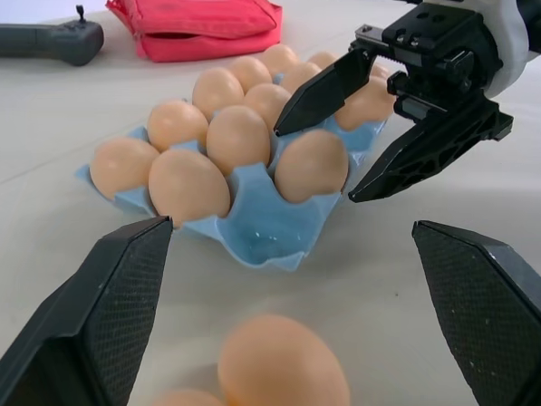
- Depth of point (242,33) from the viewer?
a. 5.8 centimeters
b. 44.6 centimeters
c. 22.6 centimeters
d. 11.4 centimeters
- b. 44.6 centimeters
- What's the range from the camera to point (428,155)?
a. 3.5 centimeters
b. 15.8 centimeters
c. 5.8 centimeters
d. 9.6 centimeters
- b. 15.8 centimeters
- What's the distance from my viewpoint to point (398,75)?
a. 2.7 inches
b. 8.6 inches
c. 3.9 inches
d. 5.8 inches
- b. 8.6 inches
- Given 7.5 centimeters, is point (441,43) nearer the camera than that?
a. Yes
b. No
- b. No
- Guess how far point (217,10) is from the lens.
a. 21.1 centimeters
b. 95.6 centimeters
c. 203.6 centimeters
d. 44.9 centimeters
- d. 44.9 centimeters
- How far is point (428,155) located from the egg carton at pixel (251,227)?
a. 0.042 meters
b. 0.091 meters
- b. 0.091 meters
